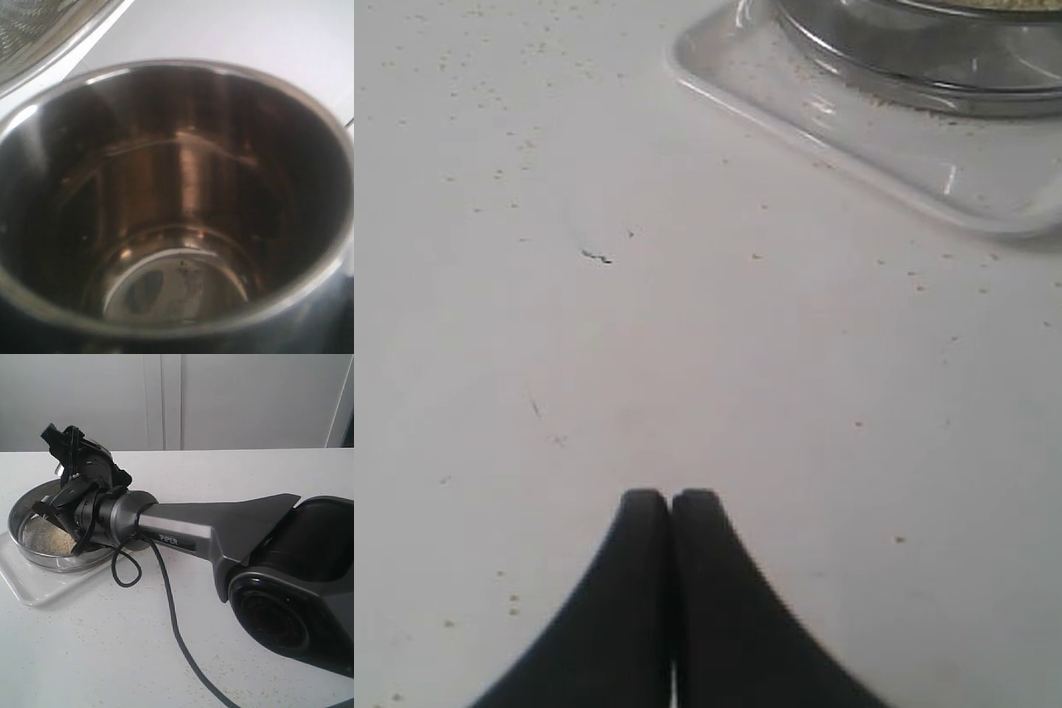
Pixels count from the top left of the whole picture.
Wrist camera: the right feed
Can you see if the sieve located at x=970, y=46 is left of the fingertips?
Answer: No.
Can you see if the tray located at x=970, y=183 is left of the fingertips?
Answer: No.
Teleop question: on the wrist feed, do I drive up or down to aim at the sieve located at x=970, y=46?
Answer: Up.
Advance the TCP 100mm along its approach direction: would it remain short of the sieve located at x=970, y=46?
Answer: Yes.
